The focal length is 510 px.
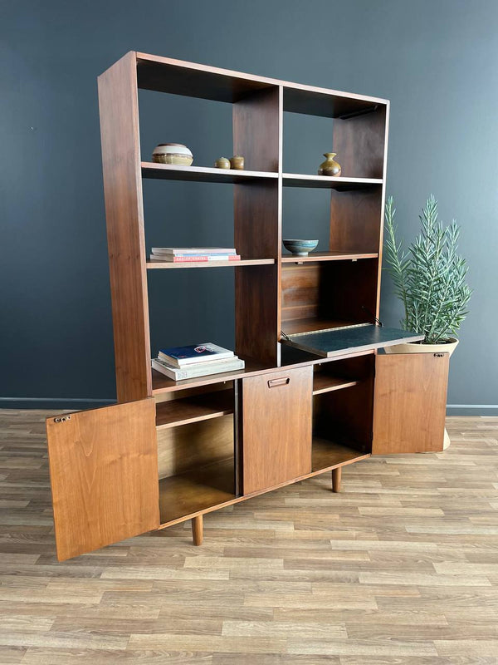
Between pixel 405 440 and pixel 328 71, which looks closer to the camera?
pixel 405 440

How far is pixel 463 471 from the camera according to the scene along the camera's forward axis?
277 centimetres

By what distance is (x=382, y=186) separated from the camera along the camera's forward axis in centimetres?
247

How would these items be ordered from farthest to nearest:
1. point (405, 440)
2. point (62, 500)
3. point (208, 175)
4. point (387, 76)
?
point (387, 76), point (405, 440), point (208, 175), point (62, 500)

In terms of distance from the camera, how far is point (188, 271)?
3375 mm

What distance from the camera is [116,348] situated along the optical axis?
2156 millimetres

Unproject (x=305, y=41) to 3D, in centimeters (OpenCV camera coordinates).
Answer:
(35, -182, 318)

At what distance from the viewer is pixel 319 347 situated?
2.10 metres

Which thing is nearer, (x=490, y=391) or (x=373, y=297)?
(x=373, y=297)

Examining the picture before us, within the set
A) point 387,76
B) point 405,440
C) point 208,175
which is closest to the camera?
point 208,175

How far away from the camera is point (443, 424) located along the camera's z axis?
2.55m

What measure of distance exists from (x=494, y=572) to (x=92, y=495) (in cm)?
155

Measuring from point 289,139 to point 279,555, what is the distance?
2440 millimetres

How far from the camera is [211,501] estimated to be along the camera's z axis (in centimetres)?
214

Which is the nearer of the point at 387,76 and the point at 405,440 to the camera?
the point at 405,440

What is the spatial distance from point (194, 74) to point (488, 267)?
243 cm

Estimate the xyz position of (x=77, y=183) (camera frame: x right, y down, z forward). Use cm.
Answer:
(-111, -97, 329)

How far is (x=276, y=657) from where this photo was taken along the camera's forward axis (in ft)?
5.15

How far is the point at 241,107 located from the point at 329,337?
1.09m

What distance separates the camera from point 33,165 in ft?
10.8

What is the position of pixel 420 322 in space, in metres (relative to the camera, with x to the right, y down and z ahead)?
(1.00, -0.06, 2.95)

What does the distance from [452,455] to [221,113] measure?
2.51m

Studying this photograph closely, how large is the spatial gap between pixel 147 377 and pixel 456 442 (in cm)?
214
